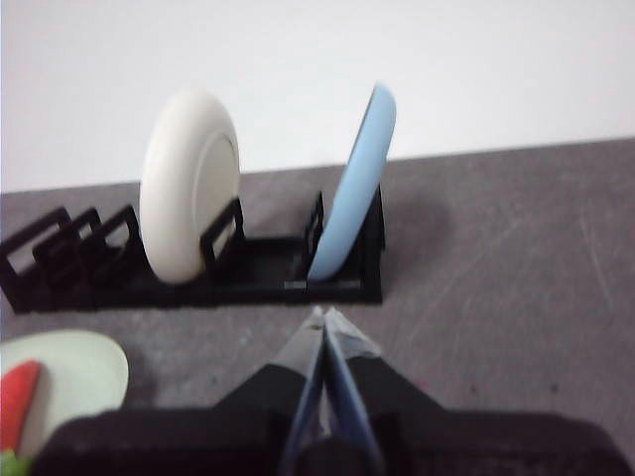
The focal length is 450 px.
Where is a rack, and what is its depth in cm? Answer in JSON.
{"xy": [248, 268], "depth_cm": 50.6}
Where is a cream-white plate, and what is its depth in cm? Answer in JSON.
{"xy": [189, 198], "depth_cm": 38.8}
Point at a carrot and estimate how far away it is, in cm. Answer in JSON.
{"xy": [17, 395], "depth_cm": 34.5}
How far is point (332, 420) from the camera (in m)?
0.11
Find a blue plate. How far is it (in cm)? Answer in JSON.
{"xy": [356, 184], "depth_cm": 33.9}
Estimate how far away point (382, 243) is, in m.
0.51
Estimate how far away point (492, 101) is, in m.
0.71
